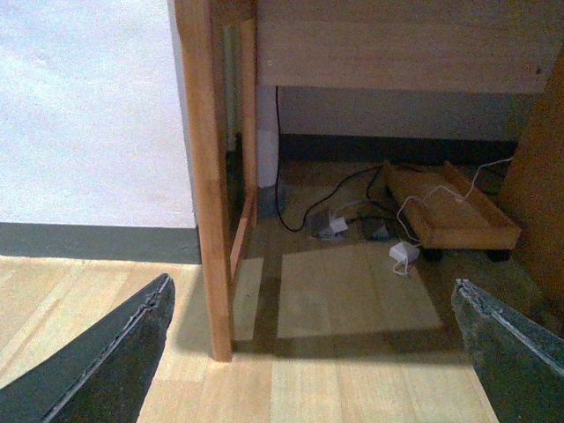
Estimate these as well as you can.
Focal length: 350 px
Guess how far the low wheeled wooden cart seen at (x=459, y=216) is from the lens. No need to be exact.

39 inches

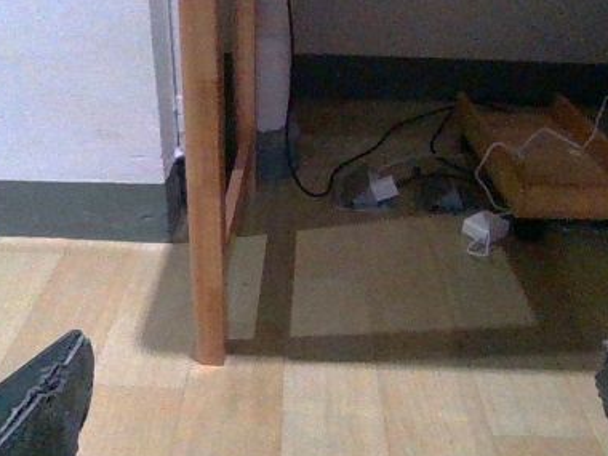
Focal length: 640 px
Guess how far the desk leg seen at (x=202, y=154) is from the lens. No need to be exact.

26 inches

